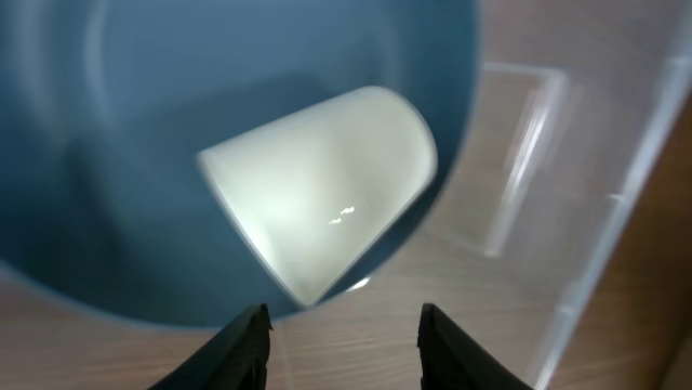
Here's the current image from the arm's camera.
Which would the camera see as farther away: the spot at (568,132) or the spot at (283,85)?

spot at (568,132)

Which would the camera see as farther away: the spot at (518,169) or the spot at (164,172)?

spot at (518,169)

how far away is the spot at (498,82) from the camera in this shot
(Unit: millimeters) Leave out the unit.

258

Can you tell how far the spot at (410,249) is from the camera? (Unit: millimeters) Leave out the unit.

276

